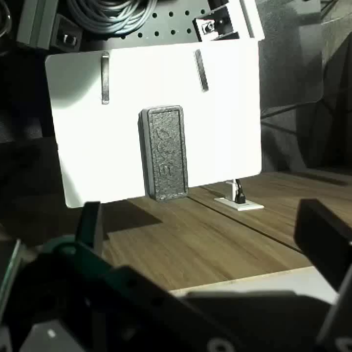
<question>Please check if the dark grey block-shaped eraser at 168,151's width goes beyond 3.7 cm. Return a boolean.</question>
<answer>True</answer>
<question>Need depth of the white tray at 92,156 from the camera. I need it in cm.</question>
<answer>Roughly 47.5 cm.</answer>
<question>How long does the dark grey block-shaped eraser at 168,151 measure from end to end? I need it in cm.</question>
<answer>Roughly 12.7 cm.</answer>
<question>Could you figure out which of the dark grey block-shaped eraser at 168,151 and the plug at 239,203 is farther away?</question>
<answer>The plug.</answer>
